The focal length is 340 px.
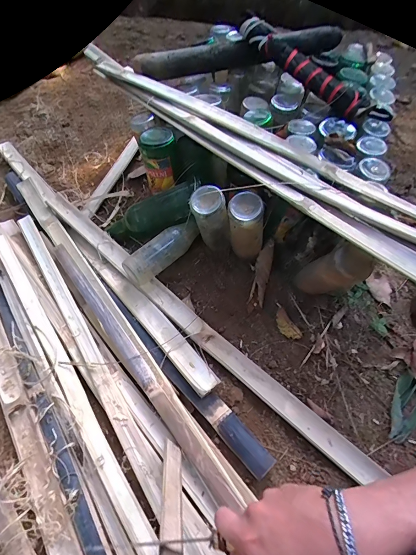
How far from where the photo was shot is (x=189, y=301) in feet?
2.127

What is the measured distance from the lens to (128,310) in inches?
24.75

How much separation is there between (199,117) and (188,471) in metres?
0.609

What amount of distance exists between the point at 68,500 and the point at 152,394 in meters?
0.179

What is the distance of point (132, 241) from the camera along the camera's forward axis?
73.8 centimetres

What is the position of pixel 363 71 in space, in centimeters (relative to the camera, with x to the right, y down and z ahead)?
(36.1, -48.0, 78.2)

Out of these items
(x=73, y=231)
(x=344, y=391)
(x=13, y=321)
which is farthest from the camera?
(x=73, y=231)

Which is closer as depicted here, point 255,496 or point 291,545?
point 291,545

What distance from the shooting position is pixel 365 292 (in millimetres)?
672

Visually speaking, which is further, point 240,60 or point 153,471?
point 240,60

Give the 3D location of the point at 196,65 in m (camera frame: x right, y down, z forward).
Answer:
(-0.025, -0.458, 0.725)

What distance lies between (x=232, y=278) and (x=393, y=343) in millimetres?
321

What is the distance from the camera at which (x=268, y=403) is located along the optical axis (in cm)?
55.1

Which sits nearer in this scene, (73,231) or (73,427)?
(73,427)

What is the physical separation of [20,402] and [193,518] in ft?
1.084

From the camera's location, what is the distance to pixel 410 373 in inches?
23.23

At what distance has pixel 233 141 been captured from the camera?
1.925 ft

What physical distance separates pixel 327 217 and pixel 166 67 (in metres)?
0.492

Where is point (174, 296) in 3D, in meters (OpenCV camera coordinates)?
(-0.064, 0.037, 0.645)

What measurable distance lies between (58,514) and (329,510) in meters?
0.386

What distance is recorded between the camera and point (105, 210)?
82.3 centimetres

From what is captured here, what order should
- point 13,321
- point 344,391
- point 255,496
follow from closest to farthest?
point 255,496 < point 344,391 < point 13,321

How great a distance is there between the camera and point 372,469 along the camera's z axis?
0.504 meters
